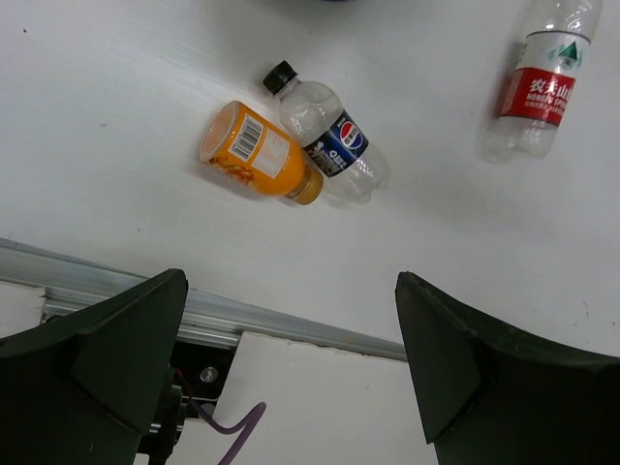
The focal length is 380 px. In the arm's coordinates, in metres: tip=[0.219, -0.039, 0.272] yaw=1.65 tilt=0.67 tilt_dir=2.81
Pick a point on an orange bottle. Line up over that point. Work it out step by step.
Orange bottle: at (244, 145)
Spot straight below the gripper: (222, 185)
Gap right in the picture ≈ 0.013 m
Gap up in the picture ≈ 0.043 m
Picture right, in the arm's axes = (cos(yaw), sin(yaw)) = (cos(1.65), sin(1.65)) = (-0.079, 0.997)
Picture up, in the arm's axes = (-sin(yaw), cos(yaw)) = (-0.997, -0.079)
Move = gap right × picture right + gap up × picture up = 0.013 × (-0.079, 0.997) + 0.043 × (-0.997, -0.079) = (-0.044, 0.010) m
Goal = tip + move = (0.219, -0.039) + (-0.044, 0.010) = (0.175, -0.029) m
Length of the move = √((-0.044)² + 0.010²) = 0.045 m
Lined up before moving (within 0.02 m)? 0.045 ≥ 0.02, so no
